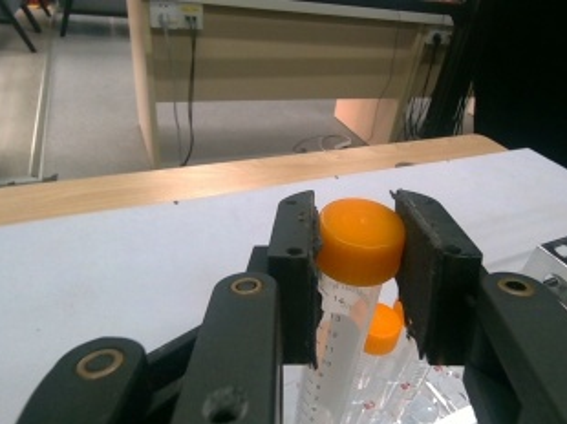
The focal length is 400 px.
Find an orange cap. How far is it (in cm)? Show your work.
Location: (361, 227)
Endpoints: (322, 239), (402, 246)
Size in the image = sqrt((402 - 322)^2 + (246 - 239)^2) = 80 px
True size ≈ 2.0 cm
Distance from the camera = focal length * true size / size in the image = 400 * 2.0 / 80 = 10.0 cm
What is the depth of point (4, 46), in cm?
272.7
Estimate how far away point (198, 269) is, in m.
0.341
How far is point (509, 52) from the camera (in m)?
1.381
